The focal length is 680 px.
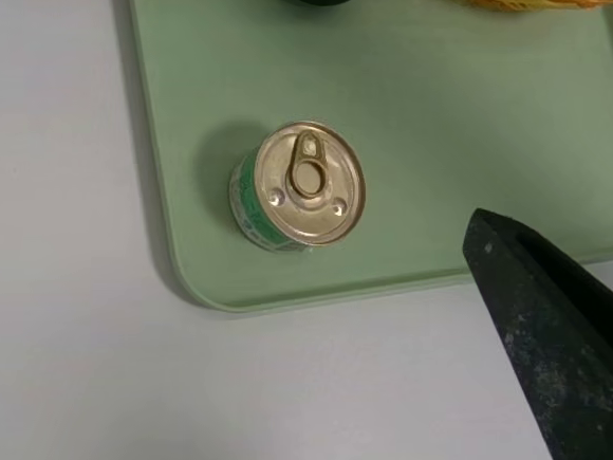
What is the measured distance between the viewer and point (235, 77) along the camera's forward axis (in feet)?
1.280

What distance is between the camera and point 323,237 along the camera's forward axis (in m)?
0.356

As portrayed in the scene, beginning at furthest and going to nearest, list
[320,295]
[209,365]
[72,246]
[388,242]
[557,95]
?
[557,95]
[388,242]
[320,295]
[209,365]
[72,246]

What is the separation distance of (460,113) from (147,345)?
0.259m

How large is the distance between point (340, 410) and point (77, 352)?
0.492 feet

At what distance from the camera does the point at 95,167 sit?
33.9cm

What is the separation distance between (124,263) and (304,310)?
0.347 feet

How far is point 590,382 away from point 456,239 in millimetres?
352

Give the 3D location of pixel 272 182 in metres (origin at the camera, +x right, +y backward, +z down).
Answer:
(-0.018, -0.349, -0.024)

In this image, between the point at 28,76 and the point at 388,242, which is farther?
the point at 388,242

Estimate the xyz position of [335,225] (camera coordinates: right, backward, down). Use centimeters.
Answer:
(1.3, -36.2, -0.2)

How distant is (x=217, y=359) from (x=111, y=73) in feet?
0.530

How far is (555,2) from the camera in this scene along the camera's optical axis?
46.9cm

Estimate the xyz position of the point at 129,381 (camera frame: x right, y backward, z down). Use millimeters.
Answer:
(-87, -326, 75)

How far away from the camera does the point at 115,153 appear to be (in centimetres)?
34.6

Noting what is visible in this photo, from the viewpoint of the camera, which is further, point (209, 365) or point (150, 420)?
point (209, 365)

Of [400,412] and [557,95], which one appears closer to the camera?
[400,412]

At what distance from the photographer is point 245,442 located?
1.153ft

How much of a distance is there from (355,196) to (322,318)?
2.79 inches

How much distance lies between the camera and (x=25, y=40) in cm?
33.3

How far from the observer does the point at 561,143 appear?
20.23 inches

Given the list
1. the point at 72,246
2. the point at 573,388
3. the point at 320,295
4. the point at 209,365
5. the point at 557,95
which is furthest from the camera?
the point at 557,95

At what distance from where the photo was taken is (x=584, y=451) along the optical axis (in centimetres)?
10.1
